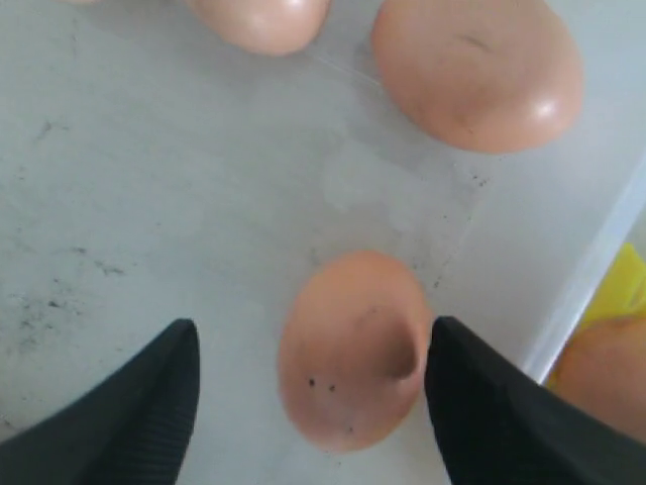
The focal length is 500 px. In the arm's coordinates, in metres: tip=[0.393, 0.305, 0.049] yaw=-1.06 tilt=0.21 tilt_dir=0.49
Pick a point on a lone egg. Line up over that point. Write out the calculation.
Lone egg: at (348, 348)
Spot straight below the gripper: (319, 352)
Error right in the image ≈ 0.007 m
Error up in the image ≈ 0.003 m
Image right, in the arm's axes = (cos(yaw), sin(yaw)) = (cos(-1.06), sin(-1.06)) = (0.489, -0.872)
Image up, in the arm's axes = (-sin(yaw), cos(yaw)) = (0.872, 0.489)
Move = error right × image right + error up × image up = 0.007 × (0.489, -0.872) + 0.003 × (0.872, 0.489) = (0.006, -0.005) m
New position = tip + move = (0.393, 0.305) + (0.006, -0.005) = (0.399, 0.300) m
Distance to move = √(0.006² + (-0.005)²) = 0.008 m
Lined up before moving (within 0.02 m)? 0.008 < 0.02, so yes
